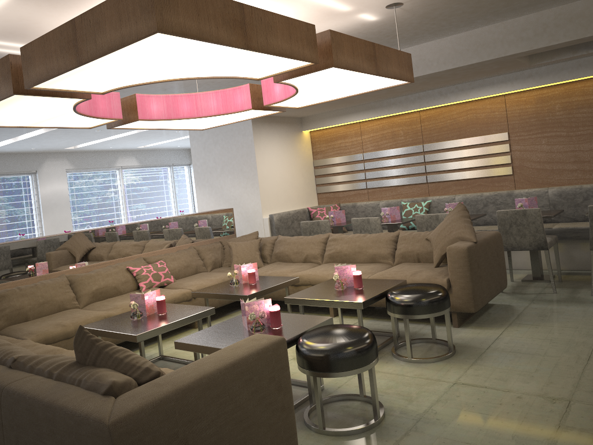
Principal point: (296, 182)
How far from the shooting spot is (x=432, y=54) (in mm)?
5208

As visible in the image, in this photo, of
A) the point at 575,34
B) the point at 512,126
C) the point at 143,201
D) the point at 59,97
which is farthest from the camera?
the point at 143,201

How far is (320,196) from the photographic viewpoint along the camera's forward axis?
7746 millimetres

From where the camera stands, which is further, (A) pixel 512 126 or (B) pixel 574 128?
(A) pixel 512 126

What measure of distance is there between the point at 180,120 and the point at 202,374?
126 inches

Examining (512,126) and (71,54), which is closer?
(71,54)

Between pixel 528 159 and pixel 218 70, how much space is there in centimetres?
438

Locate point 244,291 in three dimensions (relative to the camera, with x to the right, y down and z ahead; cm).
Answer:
(-42, 87, 411)

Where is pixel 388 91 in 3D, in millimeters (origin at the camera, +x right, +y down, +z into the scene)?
(1095, -1077, 6067)

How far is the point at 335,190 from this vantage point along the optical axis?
24.8 ft

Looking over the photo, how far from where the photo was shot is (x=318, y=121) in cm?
744

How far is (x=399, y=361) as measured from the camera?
3313mm

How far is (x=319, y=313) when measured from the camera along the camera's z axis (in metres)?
4.76

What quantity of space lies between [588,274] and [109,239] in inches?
186

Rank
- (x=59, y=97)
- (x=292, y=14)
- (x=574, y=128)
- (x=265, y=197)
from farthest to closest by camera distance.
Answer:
1. (x=265, y=197)
2. (x=574, y=128)
3. (x=292, y=14)
4. (x=59, y=97)

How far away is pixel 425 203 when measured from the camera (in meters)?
6.50

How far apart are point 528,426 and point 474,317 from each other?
176cm

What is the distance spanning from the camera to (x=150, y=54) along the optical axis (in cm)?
241

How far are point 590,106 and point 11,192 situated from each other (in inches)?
412

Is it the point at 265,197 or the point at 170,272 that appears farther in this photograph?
the point at 265,197

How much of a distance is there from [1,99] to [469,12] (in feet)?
11.8

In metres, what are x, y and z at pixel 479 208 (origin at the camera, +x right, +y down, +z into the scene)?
(2.19, 0.32, 6.13)

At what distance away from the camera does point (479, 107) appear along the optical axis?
20.4 feet
